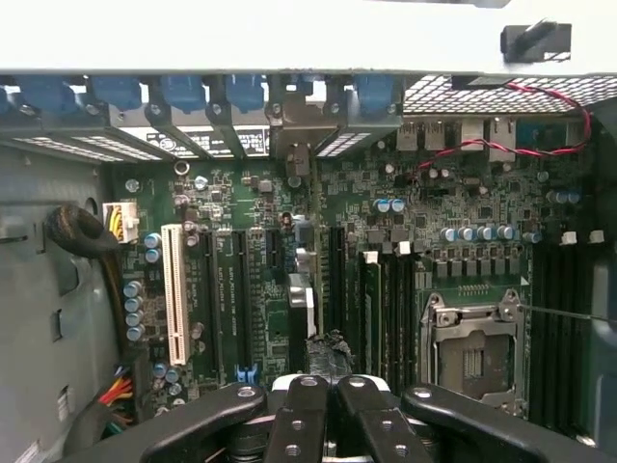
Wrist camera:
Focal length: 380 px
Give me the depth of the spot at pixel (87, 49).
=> 0.088 m
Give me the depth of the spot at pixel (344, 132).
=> 0.146 m
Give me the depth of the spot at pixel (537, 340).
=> 0.268 m
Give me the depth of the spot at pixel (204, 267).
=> 0.238 m
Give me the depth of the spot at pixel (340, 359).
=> 0.156 m
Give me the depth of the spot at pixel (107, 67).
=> 0.089 m
